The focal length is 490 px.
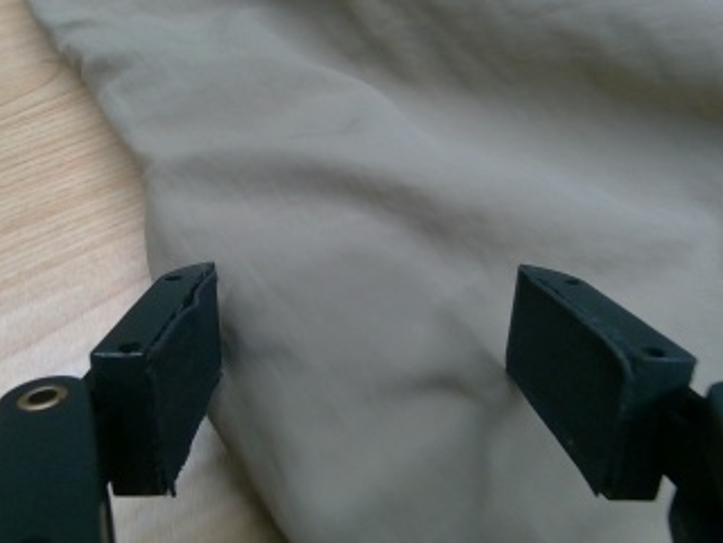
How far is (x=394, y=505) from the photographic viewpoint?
8.3 cm

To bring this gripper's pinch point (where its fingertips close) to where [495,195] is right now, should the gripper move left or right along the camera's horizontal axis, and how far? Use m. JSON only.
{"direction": "right", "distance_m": 0.030}

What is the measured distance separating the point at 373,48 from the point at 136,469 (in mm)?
136

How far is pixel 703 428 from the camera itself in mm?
65

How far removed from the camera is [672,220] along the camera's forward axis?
11.9cm

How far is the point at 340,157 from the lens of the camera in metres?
0.115

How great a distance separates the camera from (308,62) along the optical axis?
145 millimetres

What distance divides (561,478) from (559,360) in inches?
0.91

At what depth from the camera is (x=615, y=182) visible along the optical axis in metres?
0.128

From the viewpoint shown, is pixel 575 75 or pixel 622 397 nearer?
pixel 622 397

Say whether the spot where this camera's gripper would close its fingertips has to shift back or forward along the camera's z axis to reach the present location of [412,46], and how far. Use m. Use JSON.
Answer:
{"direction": "forward", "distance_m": 0.037}

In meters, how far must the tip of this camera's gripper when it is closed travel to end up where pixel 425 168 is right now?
0.034

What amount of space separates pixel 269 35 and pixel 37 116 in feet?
0.268

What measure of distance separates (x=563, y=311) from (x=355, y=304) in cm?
3.7

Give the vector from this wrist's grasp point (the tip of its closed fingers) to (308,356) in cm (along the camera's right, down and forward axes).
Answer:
(-1.0, 0.9, -2.2)

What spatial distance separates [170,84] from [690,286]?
0.137 meters

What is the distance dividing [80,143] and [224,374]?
106mm

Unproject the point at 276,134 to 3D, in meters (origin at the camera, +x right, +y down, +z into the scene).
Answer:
(-0.022, -0.034, 0.122)

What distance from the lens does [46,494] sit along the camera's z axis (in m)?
0.046

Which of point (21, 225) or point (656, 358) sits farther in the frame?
point (21, 225)

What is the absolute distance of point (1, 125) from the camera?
0.148 m

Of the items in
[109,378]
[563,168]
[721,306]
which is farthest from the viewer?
[563,168]

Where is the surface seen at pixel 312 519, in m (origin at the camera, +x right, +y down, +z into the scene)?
(-0.008, 0.042, 0.082)

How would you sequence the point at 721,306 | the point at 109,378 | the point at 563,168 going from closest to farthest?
1. the point at 109,378
2. the point at 721,306
3. the point at 563,168

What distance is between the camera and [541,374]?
83 millimetres

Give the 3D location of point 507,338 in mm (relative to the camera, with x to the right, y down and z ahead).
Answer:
(27, 12, 94)

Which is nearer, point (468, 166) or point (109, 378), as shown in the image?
point (109, 378)
